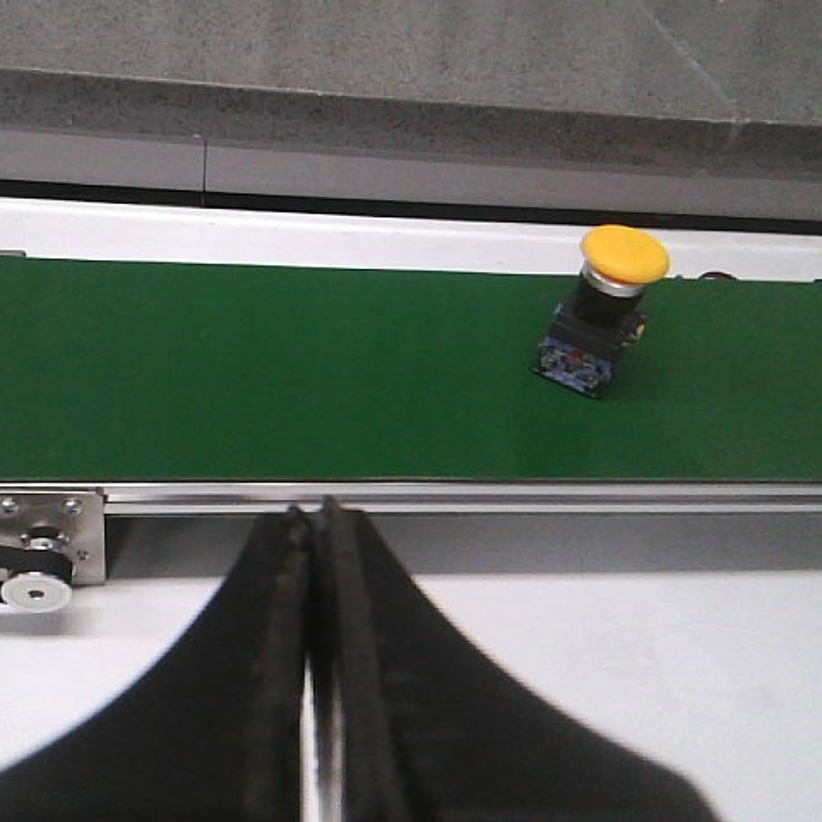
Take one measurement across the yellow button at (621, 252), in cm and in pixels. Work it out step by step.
Real size ≈ 3.7 cm
Edges: (583, 240), (667, 268)
Size in pixels = sqrt((667 - 583)^2 + (268 - 240)^2) = 89 px
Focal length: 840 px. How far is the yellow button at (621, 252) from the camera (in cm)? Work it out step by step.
Distance from the camera = focal length * real size / size in pixels = 840 * 3.7 / 89 = 34.9 cm
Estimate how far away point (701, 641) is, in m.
0.397
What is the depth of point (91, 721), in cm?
6.7
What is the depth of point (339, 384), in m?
0.396
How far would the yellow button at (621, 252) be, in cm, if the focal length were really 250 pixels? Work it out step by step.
Distance from the camera = focal length * real size / size in pixels = 250 * 3.7 / 89 = 10.4 cm
